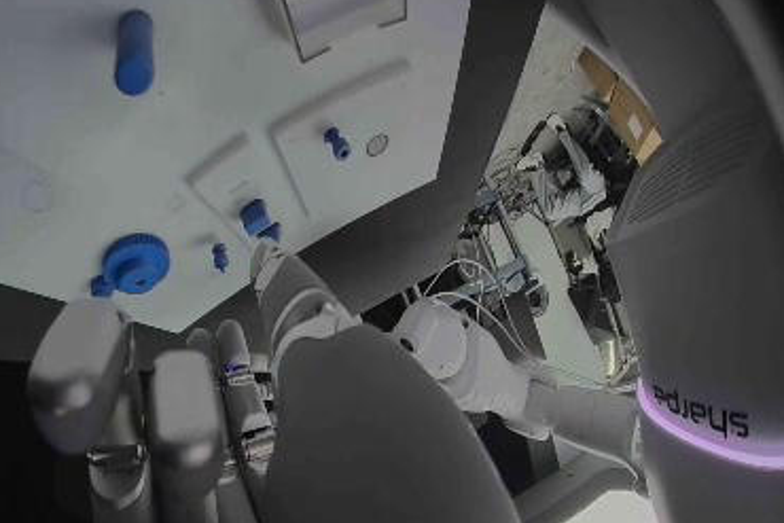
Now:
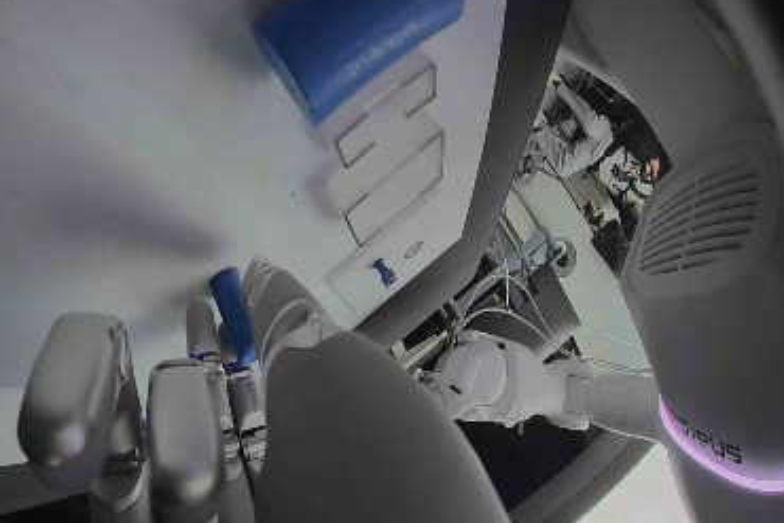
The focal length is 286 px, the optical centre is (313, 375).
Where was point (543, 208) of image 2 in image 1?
[525, 242]
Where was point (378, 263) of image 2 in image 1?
[331, 133]
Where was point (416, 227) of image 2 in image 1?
[381, 112]
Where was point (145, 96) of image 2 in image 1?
out of view
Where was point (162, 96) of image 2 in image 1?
out of view
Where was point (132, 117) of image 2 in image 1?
out of view
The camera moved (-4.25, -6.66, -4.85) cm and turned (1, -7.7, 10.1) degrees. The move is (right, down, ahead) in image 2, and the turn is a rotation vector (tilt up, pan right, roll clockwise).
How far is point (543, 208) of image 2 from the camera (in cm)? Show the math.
Match in image 1: (525, 242)
Lens distortion: too large to triangulate
Depth by eye ≈ 212.1 cm
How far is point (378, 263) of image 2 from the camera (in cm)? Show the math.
Match in image 1: (331, 133)
Lens distortion: too large to triangulate
Depth by eye ≈ 23.3 cm
